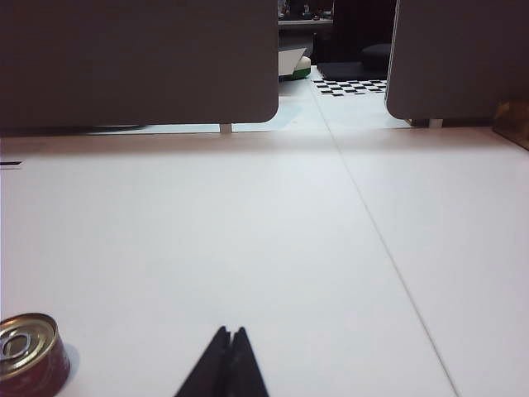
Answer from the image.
Question: What is the separation between the fingertips and the can?
Answer: approx. 20.8 centimeters

